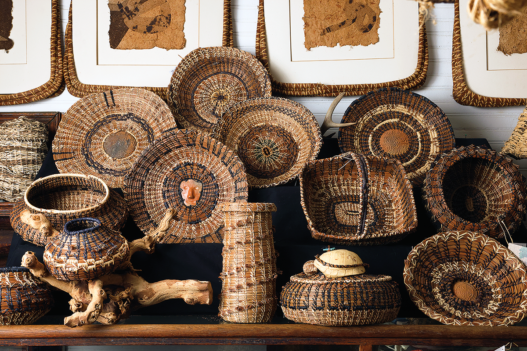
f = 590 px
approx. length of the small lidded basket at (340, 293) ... 25 centimeters
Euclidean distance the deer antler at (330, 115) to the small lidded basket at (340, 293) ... 66 centimeters
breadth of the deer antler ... 9 centimeters
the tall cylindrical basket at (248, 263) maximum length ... 27 centimeters
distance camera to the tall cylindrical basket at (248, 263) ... 135 centimeters
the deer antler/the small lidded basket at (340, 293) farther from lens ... the deer antler
